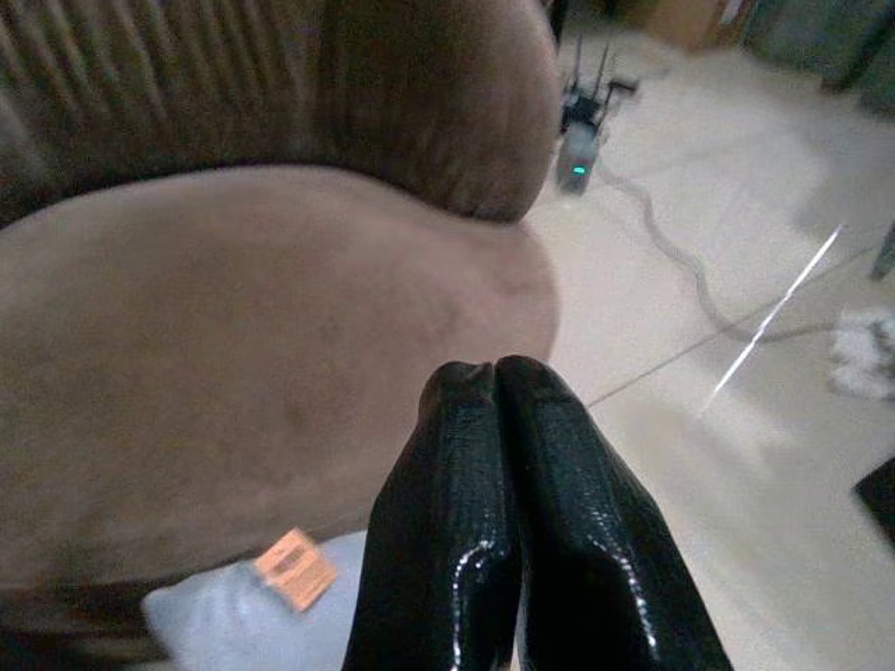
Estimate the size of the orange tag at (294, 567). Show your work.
Actual size ≈ 5.0 cm
Endpoints: (272, 545), (321, 593)
Size in pixels = √((321 - 272)² + (593 - 545)²) = 69 px
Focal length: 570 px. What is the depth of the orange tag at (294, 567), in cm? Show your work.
Distance = focal length · actual size / size in pixels = 570 · 5.0 / 69 = 41.3 cm
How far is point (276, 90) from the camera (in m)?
0.73
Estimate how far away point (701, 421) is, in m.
1.03
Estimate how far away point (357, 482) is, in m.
0.49
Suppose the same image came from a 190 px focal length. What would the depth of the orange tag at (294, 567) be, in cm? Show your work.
Distance = focal length · actual size / size in pixels = 190 · 5.0 / 69 = 13.8 cm
